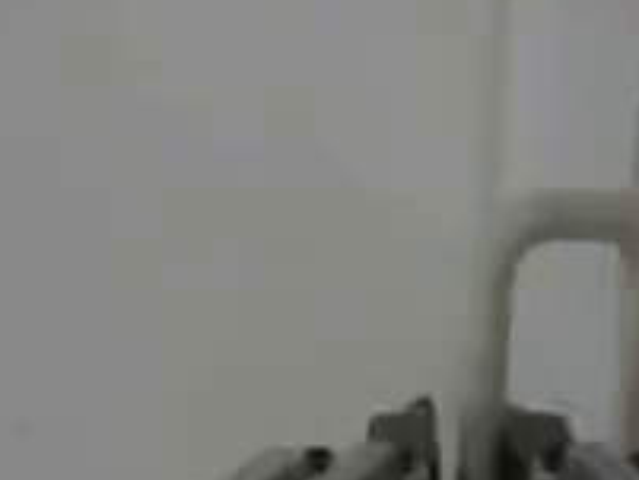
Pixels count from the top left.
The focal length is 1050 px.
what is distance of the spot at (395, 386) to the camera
Maybe 567 millimetres.
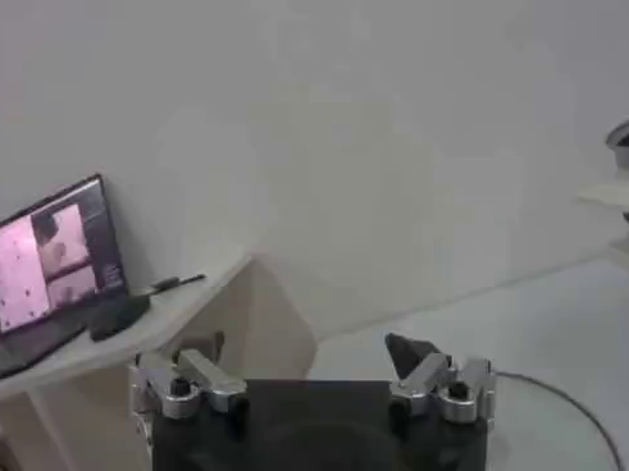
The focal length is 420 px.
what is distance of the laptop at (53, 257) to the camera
Maybe 824 millimetres.
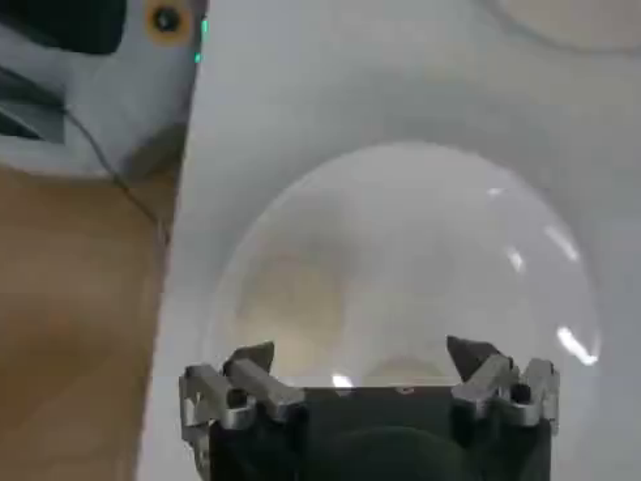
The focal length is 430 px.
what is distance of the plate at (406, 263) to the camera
Maybe 338 millimetres.
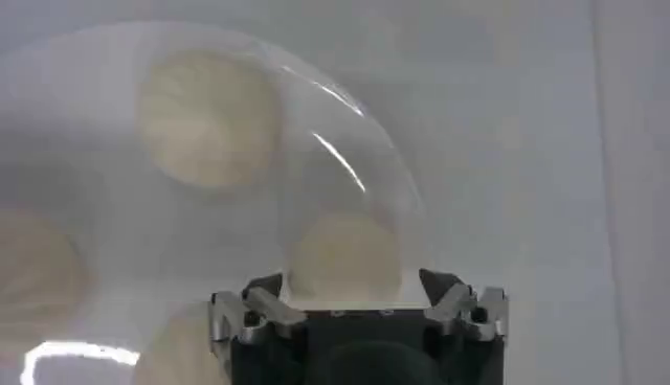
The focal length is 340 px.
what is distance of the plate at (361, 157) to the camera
Maybe 234 millimetres.
